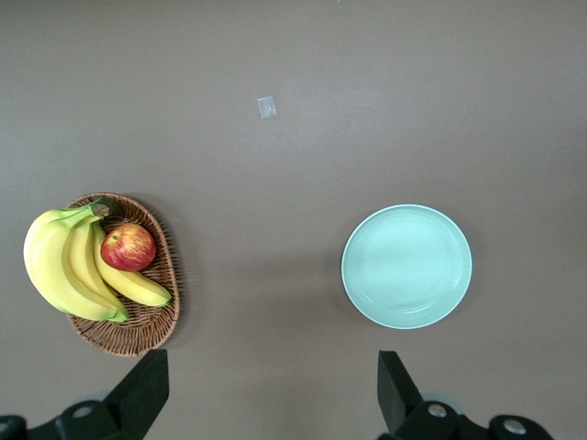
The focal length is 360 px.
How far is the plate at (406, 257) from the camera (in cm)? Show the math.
Actual size ≈ 19.6 cm
Edges: (341, 266), (471, 266)
Size in pixels = 471 − 341 = 130 px
Distance from the camera = focal length × actual size ÷ size in pixels = 360 × 19.6 ÷ 130 = 54.3 cm
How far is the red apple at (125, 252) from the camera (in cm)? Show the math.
Actual size ≈ 7.1 cm
Edges: (112, 266), (147, 231)
Size in pixels = √((147 − 112)² + (266 − 231)²) = 49 px
Distance from the camera = focal length × actual size ÷ size in pixels = 360 × 7.1 ÷ 49 = 52.2 cm
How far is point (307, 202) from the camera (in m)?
0.567
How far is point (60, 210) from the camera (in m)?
0.511
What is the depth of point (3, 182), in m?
0.607
